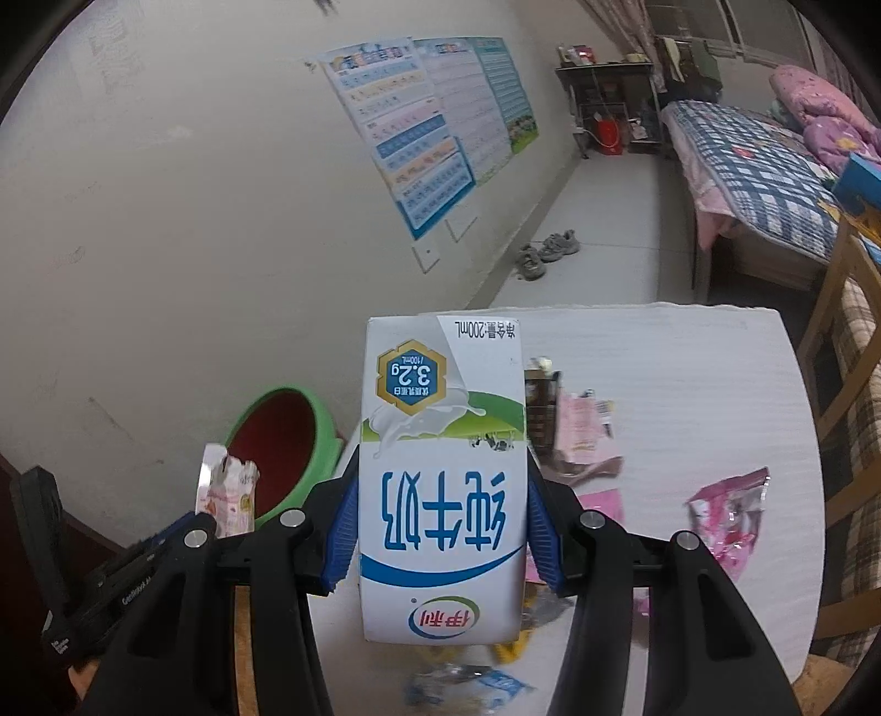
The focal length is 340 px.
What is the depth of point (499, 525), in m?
0.088
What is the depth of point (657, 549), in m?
0.063
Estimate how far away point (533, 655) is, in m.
0.185
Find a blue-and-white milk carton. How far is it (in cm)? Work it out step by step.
Pixel: (441, 479)
Edge pixels: (357, 478), (527, 479)
Size in pixels = sqrt((527 - 357)**2 + (479 - 478)**2) = 170 px
Physical size ~ 4.9 cm
Distance from the camera = focal length * physical size / size in pixels = 340 * 4.9 / 170 = 9.8 cm
